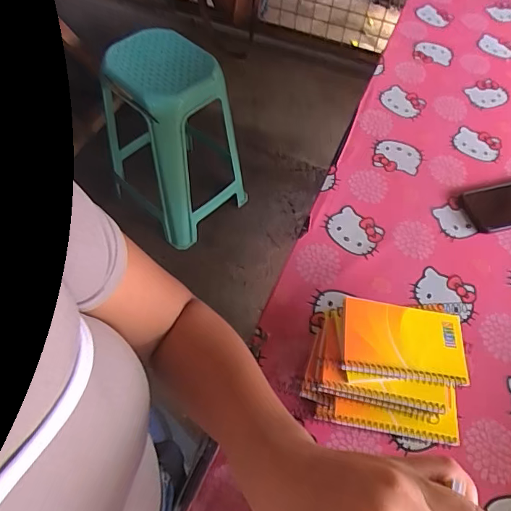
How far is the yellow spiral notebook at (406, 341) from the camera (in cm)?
47.6
